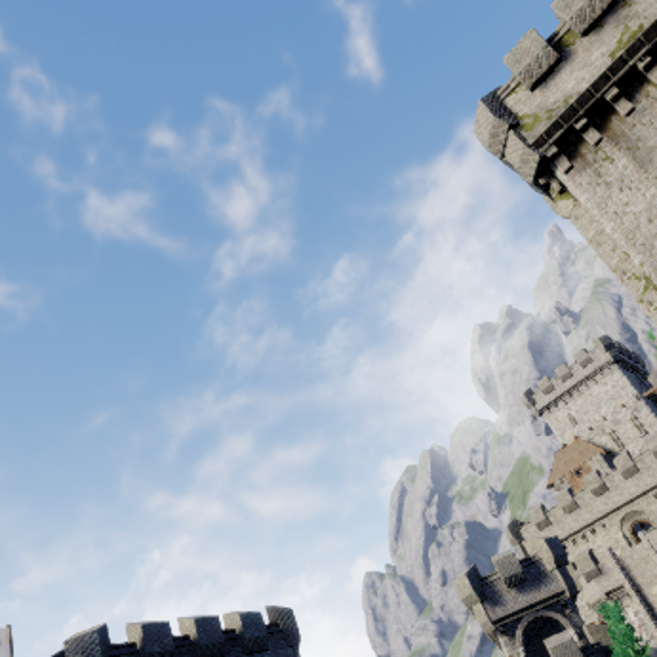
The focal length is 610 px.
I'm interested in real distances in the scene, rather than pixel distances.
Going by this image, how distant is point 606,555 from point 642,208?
36004 millimetres

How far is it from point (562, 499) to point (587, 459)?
11.6m

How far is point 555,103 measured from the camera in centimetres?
2234

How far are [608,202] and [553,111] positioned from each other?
403cm

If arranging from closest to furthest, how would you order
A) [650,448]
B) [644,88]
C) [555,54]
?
1. [644,88]
2. [555,54]
3. [650,448]

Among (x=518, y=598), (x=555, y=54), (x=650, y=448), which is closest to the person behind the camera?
(x=555, y=54)

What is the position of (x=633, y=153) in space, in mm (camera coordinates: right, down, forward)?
(9785, -5413, 20475)

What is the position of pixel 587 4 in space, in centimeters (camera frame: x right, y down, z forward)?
(864, -1054, 2194)

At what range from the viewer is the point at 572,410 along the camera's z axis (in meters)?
67.7

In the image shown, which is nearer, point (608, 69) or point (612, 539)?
point (608, 69)

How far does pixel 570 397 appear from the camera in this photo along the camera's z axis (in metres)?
68.2

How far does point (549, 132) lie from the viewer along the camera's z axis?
72.9ft

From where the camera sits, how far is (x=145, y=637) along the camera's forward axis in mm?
23308

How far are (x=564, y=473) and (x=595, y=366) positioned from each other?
12.3 m

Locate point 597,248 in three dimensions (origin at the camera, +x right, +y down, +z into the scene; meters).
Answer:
(9.27, -2.56, 21.57)

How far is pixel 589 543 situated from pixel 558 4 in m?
43.9

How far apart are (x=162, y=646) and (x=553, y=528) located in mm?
40671

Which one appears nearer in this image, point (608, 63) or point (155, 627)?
point (608, 63)

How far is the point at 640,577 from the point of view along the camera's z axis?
145ft

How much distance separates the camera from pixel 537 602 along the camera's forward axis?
3481cm

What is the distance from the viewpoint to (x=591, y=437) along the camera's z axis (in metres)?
65.5

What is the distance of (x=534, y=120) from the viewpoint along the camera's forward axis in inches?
896

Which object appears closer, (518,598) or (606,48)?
(606,48)
